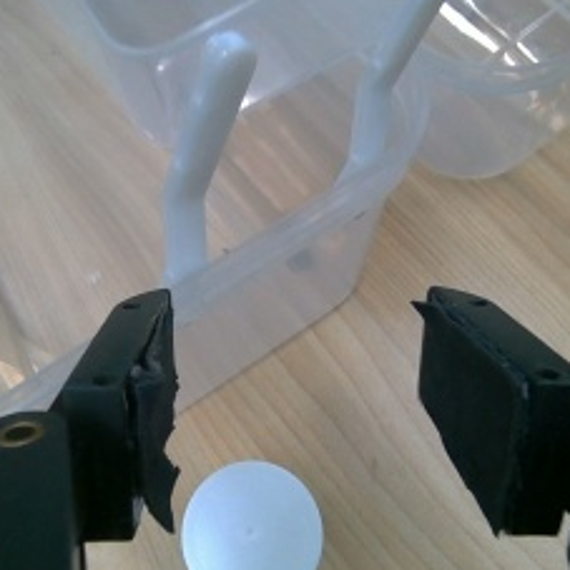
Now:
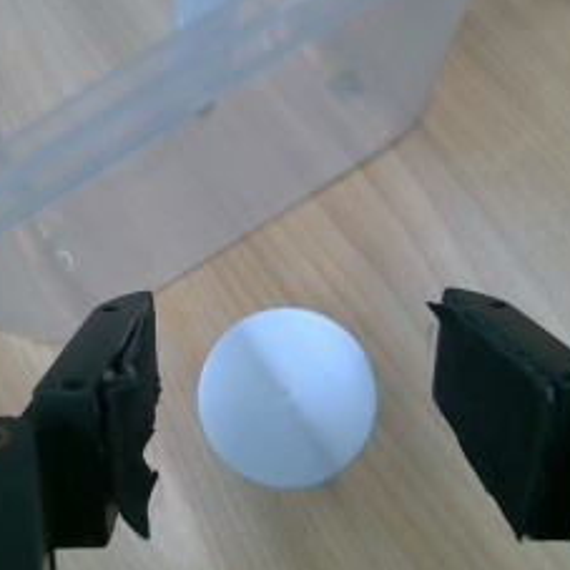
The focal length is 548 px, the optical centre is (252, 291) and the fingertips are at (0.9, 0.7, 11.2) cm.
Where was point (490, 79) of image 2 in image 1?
[410, 254]
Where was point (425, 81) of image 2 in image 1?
[360, 257]
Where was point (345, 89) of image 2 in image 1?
[299, 265]
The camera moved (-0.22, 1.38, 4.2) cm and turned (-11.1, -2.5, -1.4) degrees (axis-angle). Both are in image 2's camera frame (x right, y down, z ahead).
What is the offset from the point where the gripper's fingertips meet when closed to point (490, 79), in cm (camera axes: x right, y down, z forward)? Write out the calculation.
Same point in image 1: (410, 254)
Lens distortion: small
With the camera's turn undone = (410, 254) rotated by (11.1, 2.5, 1.4) degrees = (444, 148)
Disparity in y = 148 - 79 = 69 px
Pixels from centre = 148 - 291 = -143 px
Depth = (focal length × move down - pixels from centre × move ahead) / disparity = (548 × 1.38 - (-143) × 4.2) / 69 = (756.24 - (-600.6)) / 69 = 1356.84 / 69 = 19.7 cm
Right of the camera = (x - centre x) × depth / focal length = (490 - 252) × 19.7 / 548 = 8.6 cm
Down from the camera = (y - centre y) × depth / focal length = (79 - 291) × 19.7 / 548 = -7.6 cm
Offset = (right, down, depth) - fingertips = (8.6, -7.6, 19.7) - (0.9, 0.7, 11.2) = (7.7, -8.3, 8.5) cm
Would closing now pinch that exact spot? no
